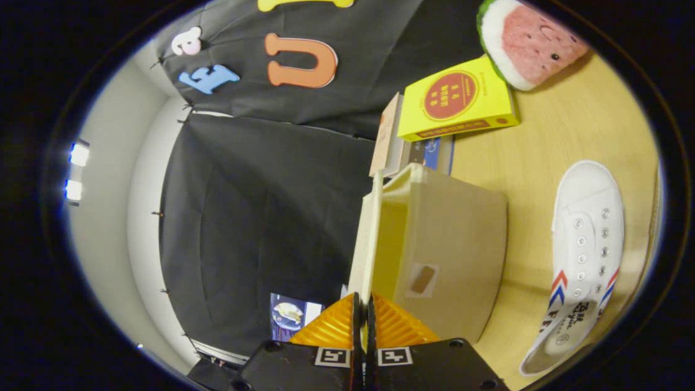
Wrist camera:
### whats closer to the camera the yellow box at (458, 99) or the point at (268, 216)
the yellow box at (458, 99)

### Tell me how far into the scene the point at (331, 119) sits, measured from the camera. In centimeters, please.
93.0 centimeters

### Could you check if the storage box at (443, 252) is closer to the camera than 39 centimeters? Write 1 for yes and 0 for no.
1

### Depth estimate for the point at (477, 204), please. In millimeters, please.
199 millimeters

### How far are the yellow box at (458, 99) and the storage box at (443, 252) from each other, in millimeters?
313 millimeters

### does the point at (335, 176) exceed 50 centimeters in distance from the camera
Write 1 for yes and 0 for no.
1

